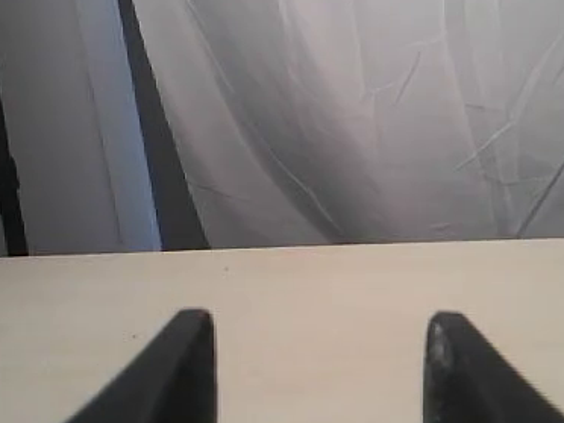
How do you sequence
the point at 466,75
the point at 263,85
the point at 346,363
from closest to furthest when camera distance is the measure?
the point at 346,363 < the point at 466,75 < the point at 263,85

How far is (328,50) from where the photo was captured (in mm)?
776

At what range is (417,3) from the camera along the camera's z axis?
0.733 metres

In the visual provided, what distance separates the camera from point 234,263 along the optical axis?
2.266ft

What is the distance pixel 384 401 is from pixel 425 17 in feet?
1.354

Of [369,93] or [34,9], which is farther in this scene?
[34,9]

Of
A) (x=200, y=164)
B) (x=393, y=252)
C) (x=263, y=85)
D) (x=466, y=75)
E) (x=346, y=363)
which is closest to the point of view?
(x=346, y=363)

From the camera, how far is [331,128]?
816mm

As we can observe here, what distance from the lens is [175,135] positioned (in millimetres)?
883

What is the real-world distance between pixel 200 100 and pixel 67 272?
0.257 m

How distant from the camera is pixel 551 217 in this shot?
0.812m

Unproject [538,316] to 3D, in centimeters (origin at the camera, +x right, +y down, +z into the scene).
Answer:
(19.4, 7.9, 56.4)

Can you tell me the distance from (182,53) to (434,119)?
288 millimetres

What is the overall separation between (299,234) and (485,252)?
280 mm

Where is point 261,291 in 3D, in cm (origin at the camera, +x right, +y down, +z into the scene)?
(-1.7, 6.7, 63.4)

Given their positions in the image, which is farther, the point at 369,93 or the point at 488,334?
the point at 369,93

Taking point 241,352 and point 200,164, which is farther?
point 200,164

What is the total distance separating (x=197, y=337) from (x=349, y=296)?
51.8cm

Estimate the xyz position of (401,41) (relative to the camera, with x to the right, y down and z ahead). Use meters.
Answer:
(0.122, -0.175, 0.754)

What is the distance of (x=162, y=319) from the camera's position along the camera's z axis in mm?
607

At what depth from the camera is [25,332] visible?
60.6 cm

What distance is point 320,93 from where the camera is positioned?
0.801 meters

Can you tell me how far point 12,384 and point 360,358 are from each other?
243 millimetres
